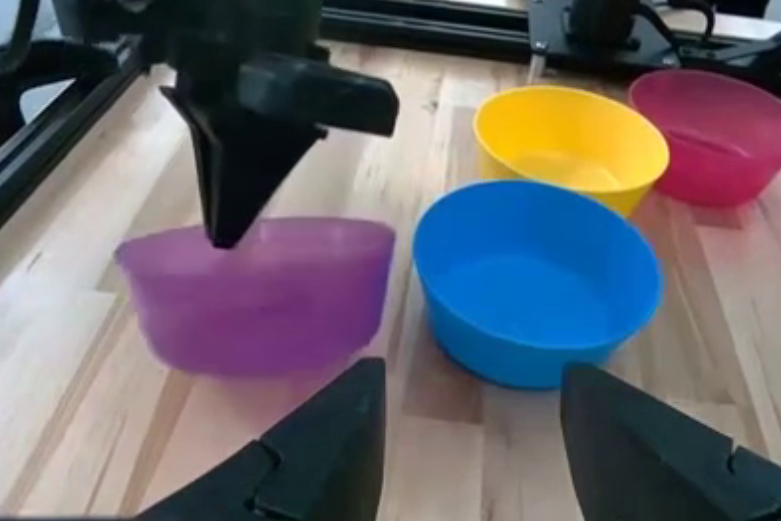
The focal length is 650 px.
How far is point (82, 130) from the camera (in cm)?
43.6
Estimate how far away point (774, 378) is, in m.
0.332
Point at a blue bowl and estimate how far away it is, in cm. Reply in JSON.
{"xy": [539, 269], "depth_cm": 37.7}
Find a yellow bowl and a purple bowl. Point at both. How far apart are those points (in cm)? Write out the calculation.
Yellow bowl: at (569, 140), depth ~ 44.8 cm
Purple bowl: at (261, 309), depth ~ 28.3 cm
Difference in the image plane ~ 20.6 cm
Depth difference = 44.8 - 28.3 = 16.5 cm
Straight-line distance = sqrt(difference in the image plane**2 + depth difference**2) = sqrt(20.6**2 + 16.5**2) = 26.4 cm
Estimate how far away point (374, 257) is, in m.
0.301
